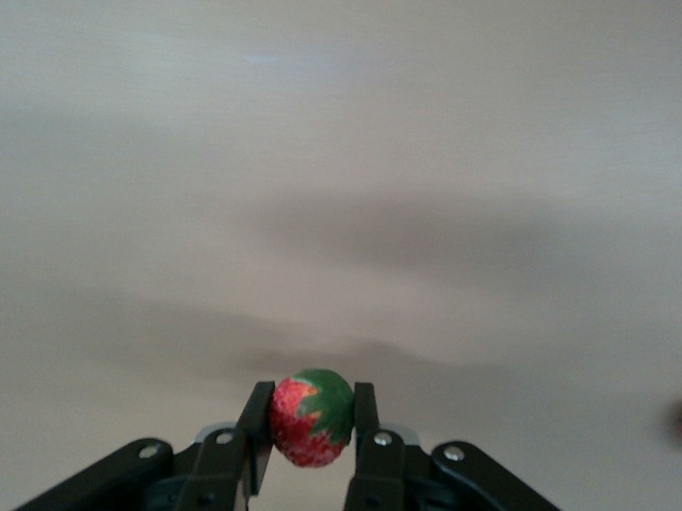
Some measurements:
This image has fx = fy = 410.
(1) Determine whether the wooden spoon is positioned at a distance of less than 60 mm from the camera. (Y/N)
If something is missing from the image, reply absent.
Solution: absent
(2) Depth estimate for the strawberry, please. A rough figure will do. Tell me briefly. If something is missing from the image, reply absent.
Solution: 134 mm, roughly.
